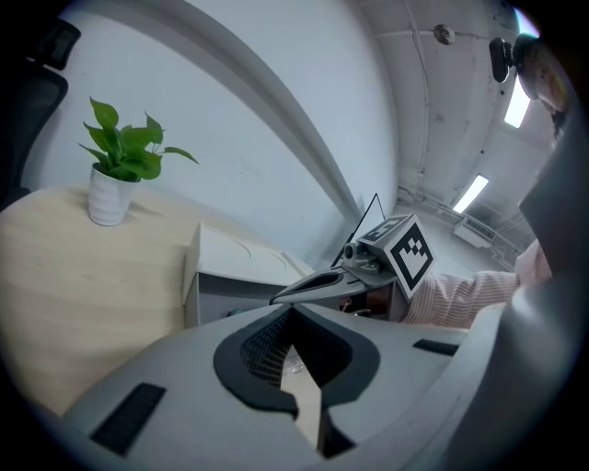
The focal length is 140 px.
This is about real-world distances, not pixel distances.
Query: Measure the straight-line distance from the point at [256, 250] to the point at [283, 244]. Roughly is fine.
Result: ~961 millimetres
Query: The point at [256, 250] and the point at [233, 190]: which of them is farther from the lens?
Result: the point at [233, 190]
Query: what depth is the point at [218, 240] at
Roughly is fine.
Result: ~249 millimetres
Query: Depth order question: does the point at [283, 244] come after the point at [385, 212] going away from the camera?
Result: no
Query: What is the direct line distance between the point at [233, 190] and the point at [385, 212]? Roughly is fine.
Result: ~3242 millimetres
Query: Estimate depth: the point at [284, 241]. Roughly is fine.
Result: ~1272 millimetres
